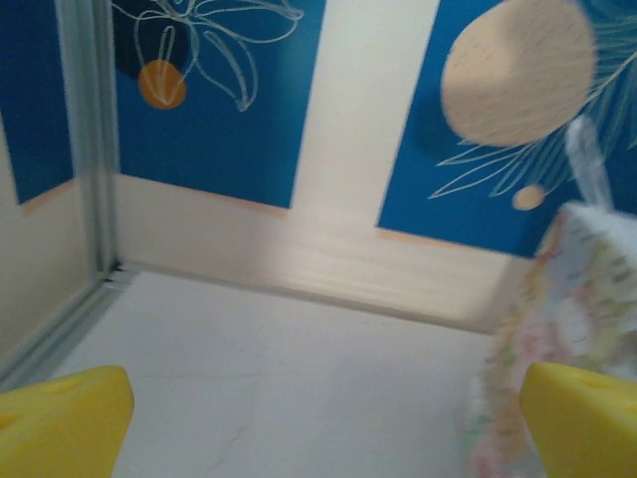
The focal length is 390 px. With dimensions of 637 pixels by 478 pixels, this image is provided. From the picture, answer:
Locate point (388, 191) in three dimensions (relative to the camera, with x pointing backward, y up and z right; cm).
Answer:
(-53.6, 6.4, 9.5)

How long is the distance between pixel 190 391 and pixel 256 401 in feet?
0.231

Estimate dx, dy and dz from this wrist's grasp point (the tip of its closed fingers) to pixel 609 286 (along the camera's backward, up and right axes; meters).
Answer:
(-0.159, 0.004, 0.188)

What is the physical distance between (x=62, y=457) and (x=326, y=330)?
0.479m

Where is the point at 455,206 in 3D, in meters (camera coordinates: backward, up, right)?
(-0.538, 0.044, 0.188)

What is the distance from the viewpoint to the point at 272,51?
46.5cm

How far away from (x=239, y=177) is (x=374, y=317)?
11.12 inches

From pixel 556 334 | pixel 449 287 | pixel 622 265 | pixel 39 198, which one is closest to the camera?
pixel 622 265

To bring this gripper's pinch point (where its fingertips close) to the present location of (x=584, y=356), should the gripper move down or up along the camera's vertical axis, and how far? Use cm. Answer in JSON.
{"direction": "down", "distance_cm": 4.2}

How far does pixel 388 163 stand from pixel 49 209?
0.430 m

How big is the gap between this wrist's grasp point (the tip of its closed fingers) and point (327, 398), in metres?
0.374

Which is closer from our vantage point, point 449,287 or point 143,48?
point 143,48

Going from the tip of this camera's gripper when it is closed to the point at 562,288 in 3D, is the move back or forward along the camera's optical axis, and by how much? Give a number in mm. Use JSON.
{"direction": "forward", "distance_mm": 208}

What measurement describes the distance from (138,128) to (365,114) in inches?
11.86

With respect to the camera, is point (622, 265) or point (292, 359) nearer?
point (622, 265)

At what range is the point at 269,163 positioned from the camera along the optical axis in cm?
53.1

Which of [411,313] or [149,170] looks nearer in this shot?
[149,170]

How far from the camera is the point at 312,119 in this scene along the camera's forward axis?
0.499 metres

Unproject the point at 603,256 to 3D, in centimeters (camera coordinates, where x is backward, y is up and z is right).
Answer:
(-26.8, -1.2, 19.7)

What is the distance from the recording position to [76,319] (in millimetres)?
498

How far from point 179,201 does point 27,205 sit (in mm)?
182

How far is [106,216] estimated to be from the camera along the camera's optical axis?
56.6 centimetres

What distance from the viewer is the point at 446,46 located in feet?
1.474

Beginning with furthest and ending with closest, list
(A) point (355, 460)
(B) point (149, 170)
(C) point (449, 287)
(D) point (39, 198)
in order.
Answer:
(C) point (449, 287) → (B) point (149, 170) → (D) point (39, 198) → (A) point (355, 460)

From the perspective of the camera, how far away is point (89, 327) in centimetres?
48.2

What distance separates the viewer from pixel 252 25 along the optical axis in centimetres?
45.4

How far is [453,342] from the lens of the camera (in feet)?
1.861
